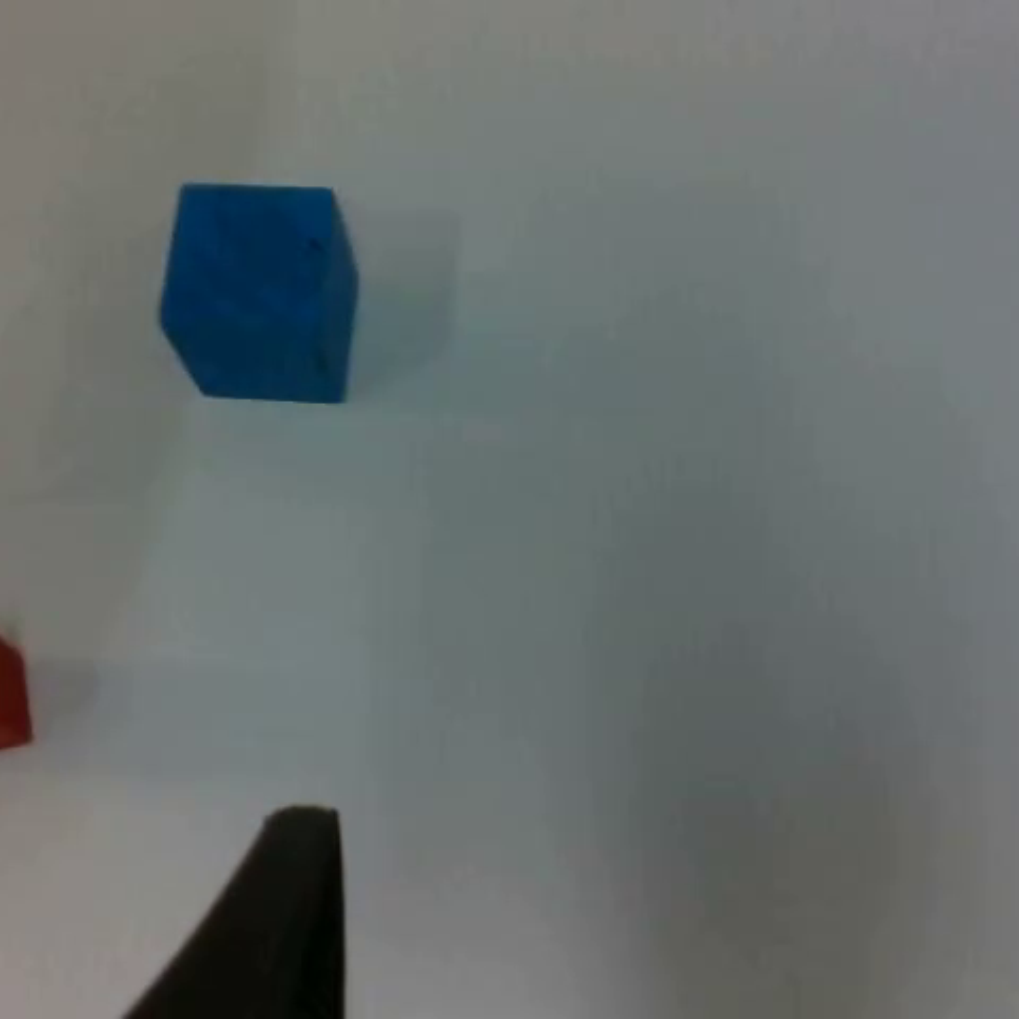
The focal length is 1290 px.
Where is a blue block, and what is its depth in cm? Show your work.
Pixel: (260, 287)
Opposite edges: (254, 397), (265, 187)
Span in pixels = √((265 − 254)² + (397 − 187)²) = 210 px
Real span ≈ 6.7 cm
Distance from the camera = focal length × real span ÷ span in pixels = 1290 × 6.7 ÷ 210 = 41.2 cm
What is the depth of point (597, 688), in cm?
38.6
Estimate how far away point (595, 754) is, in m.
0.379
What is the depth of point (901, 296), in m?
0.422
